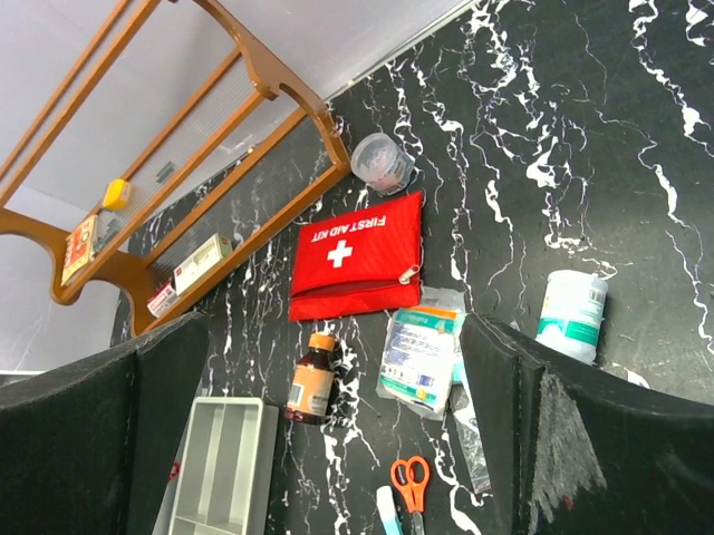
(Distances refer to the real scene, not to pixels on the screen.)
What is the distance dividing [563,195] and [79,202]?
37.60 inches

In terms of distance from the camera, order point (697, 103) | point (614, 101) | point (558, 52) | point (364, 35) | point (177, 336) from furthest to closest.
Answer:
point (364, 35)
point (558, 52)
point (614, 101)
point (697, 103)
point (177, 336)

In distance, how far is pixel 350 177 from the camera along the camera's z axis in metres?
0.606

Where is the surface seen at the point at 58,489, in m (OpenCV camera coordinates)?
(-0.050, 0.036, 0.072)

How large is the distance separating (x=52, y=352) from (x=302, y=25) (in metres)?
0.739

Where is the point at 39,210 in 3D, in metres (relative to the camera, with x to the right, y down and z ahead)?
(-0.649, -0.126, 0.884)

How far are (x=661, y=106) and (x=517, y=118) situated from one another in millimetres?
132

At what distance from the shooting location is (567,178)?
0.420 meters

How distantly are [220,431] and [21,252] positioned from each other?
57.5 centimetres

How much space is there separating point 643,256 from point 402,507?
310 mm

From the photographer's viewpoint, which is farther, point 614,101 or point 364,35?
point 364,35

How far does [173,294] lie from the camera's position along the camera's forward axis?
72.0 cm

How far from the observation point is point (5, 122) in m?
0.743

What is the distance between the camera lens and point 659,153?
0.377 meters

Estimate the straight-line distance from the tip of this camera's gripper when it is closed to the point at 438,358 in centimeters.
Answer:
28.4

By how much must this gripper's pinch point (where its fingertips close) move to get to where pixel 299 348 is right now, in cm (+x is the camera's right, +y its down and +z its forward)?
(-6.6, 8.1, 41.2)

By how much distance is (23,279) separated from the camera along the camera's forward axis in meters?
0.823

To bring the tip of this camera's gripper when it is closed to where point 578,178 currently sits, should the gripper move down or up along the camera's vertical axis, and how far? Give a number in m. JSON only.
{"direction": "up", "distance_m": 0.105}

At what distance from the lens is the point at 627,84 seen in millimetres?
413

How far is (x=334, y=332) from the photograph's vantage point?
1.754 feet

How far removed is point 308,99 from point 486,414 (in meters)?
0.589

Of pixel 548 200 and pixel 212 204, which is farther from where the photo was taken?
pixel 212 204

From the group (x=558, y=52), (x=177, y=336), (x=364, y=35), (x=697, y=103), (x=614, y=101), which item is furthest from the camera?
(x=364, y=35)

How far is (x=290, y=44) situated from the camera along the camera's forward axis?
2.120 feet

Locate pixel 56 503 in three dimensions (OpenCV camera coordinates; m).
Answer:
(-0.050, 0.038, 0.072)

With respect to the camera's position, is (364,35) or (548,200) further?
(364,35)

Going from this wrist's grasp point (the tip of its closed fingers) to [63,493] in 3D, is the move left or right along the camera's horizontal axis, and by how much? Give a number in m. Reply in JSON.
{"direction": "left", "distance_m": 0.041}
